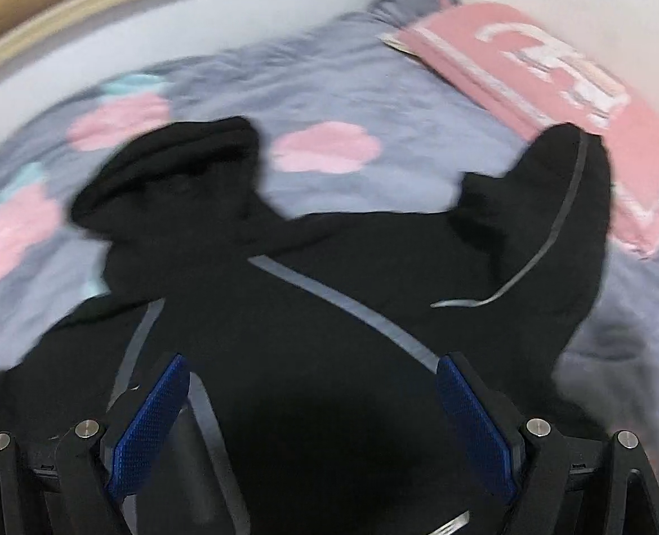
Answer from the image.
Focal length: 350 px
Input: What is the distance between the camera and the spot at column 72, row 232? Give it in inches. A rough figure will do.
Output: 17 in
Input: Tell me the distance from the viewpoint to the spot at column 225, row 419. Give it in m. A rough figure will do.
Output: 0.27 m
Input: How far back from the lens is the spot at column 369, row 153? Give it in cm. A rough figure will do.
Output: 52 cm
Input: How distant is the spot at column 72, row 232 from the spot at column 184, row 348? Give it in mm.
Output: 304 mm
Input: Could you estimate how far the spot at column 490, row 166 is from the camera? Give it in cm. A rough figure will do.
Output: 52 cm
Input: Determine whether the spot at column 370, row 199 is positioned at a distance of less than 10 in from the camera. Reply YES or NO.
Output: NO
